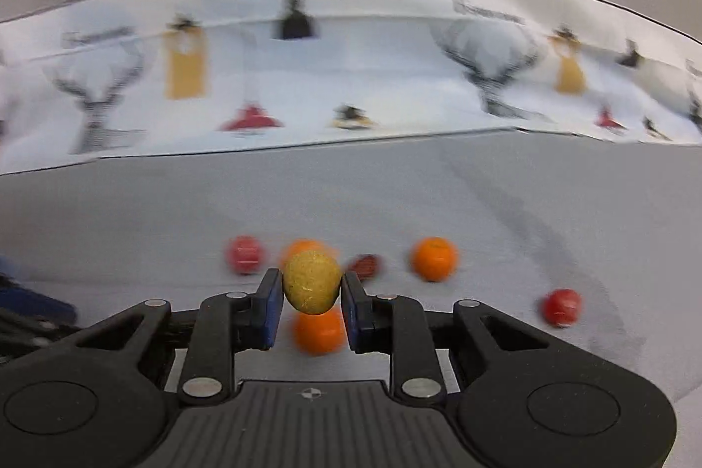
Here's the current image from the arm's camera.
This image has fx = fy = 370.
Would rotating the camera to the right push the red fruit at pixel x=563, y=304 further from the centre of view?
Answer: no
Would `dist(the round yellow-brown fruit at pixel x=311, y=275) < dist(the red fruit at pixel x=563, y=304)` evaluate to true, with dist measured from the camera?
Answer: yes
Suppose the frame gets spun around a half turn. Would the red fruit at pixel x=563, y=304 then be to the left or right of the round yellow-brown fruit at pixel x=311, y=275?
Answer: left
